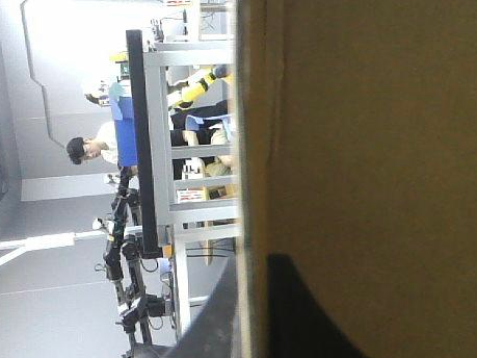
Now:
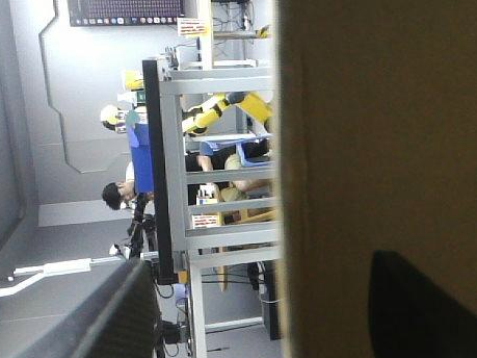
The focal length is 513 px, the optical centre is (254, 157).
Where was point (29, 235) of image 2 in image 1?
[12, 210]
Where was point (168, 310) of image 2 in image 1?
[153, 284]
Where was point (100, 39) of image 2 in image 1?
[83, 10]
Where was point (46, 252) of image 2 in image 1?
[29, 226]
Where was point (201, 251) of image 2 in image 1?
[186, 225]
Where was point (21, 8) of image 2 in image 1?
out of view
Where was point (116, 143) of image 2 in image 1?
[100, 117]
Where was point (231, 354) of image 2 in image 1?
hidden
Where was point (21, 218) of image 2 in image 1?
[3, 192]
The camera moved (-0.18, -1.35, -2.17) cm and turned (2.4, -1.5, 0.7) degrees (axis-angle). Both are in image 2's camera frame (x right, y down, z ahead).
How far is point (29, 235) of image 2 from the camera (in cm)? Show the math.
Same point in image 1: (12, 210)
Lens distortion: small
With the camera's turn undone = (12, 210) rotated by (-2.4, 1.5, -0.7) degrees = (28, 234)
Disparity in x = 28 - 29 = -1 px, too small to triangulate
Estimated depth ≈ 535.7 cm
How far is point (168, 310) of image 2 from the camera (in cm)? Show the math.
Same point in image 1: (153, 284)
Lens distortion: small
With the camera's turn undone = (153, 284) rotated by (-2.4, 1.5, -0.7) degrees = (168, 308)
Disparity in y = 308 - 310 = -2 px, too small to triangulate
Estimated depth ≈ 328.8 cm
